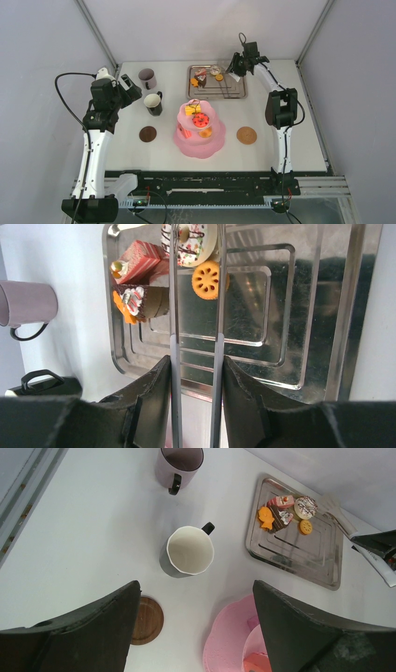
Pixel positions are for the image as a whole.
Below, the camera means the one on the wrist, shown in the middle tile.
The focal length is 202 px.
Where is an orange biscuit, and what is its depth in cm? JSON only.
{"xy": [207, 280], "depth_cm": 24.3}
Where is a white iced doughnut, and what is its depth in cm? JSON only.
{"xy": [191, 238], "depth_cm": 22.0}
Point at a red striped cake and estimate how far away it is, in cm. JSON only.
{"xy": [140, 258], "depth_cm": 25.7}
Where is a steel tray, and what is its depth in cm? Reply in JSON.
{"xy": [243, 322], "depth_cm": 24.0}
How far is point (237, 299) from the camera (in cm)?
23.9
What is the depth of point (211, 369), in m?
0.274
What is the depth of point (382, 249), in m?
0.166
